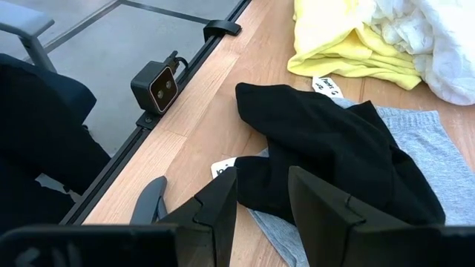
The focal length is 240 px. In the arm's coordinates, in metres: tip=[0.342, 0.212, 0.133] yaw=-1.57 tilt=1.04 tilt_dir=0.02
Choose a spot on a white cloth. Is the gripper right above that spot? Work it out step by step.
White cloth: at (426, 26)
Where the gripper would land: (255, 250)
Error right in the image ≈ 0.216 m
Error up in the image ≈ 0.230 m
Image right, in the arm's axes = (cos(yaw), sin(yaw)) = (cos(-1.57), sin(-1.57)) = (0.001, -1.000)
Image up, in the arm's axes = (-sin(yaw), cos(yaw)) = (1.000, 0.001)
Move = error right × image right + error up × image up = 0.216 × (0.001, -1.000) + 0.230 × (1.000, 0.001) = (0.230, -0.216) m
Target = tip + move = (0.342, 0.212) + (0.230, -0.216) = (0.572, -0.004) m
Distance to move = √(0.230² + (-0.216)²) = 0.316 m
Lined up (within 0.02 m)? 0.316 ≥ 0.02, so no
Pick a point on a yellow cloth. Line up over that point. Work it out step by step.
Yellow cloth: at (340, 48)
Where the gripper would land: (255, 250)
Error right in the image ≈ 0.126 m
Error up in the image ≈ 0.243 m
Image right, in the arm's axes = (cos(yaw), sin(yaw)) = (cos(-1.57), sin(-1.57)) = (0.001, -1.000)
Image up, in the arm's axes = (-sin(yaw), cos(yaw)) = (1.000, 0.001)
Move = error right × image right + error up × image up = 0.126 × (0.001, -1.000) + 0.243 × (1.000, 0.001) = (0.243, -0.126) m
Target = tip + move = (0.342, 0.212) + (0.243, -0.126) = (0.585, 0.086) m
Distance to move = √(0.243² + (-0.126)²) = 0.274 m
Lined up already (within 0.02 m)? 0.274 ≥ 0.02, so no
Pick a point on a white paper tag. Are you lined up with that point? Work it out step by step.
White paper tag: at (323, 85)
Where the gripper would land: (255, 250)
Error right in the image ≈ 0.105 m
Error up in the image ≈ 0.209 m
Image right, in the arm's axes = (cos(yaw), sin(yaw)) = (cos(-1.57), sin(-1.57)) = (0.001, -1.000)
Image up, in the arm's axes = (-sin(yaw), cos(yaw)) = (1.000, 0.001)
Move = error right × image right + error up × image up = 0.105 × (0.001, -1.000) + 0.209 × (1.000, 0.001) = (0.209, -0.105) m
Target = tip + move = (0.342, 0.212) + (0.209, -0.105) = (0.551, 0.107) m
Distance to move = √(0.209² + (-0.105)²) = 0.234 m
Lined up (within 0.02 m)? 0.234 ≥ 0.02, so no
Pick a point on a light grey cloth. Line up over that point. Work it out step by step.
Light grey cloth: at (414, 126)
Where the gripper would land: (255, 250)
Error right in the image ≈ 0.200 m
Error up in the image ≈ 0.137 m
Image right, in the arm's axes = (cos(yaw), sin(yaw)) = (cos(-1.57), sin(-1.57)) = (0.001, -1.000)
Image up, in the arm's axes = (-sin(yaw), cos(yaw)) = (1.000, 0.001)
Move = error right × image right + error up × image up = 0.200 × (0.001, -1.000) + 0.137 × (1.000, 0.001) = (0.137, -0.200) m
Target = tip + move = (0.342, 0.212) + (0.137, -0.200) = (0.479, 0.012) m
Distance to move = √(0.137² + (-0.200)²) = 0.242 m
Lined up already (within 0.02 m)? 0.242 ≥ 0.02, so no
